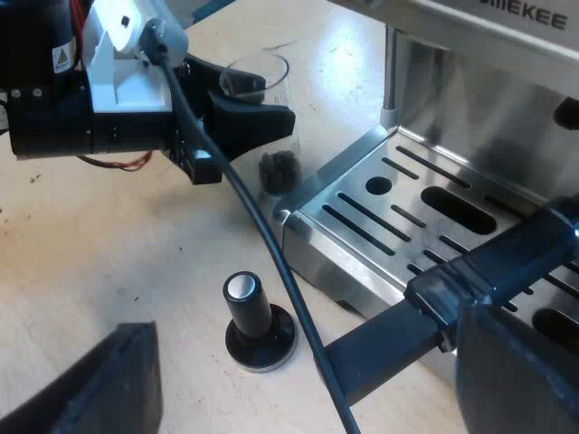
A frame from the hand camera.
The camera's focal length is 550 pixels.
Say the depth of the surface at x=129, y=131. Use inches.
14.4 in.
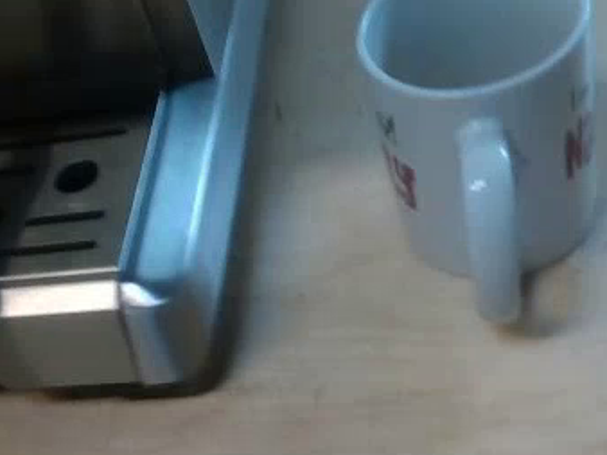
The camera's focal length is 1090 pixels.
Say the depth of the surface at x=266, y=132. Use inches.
20.7 in.
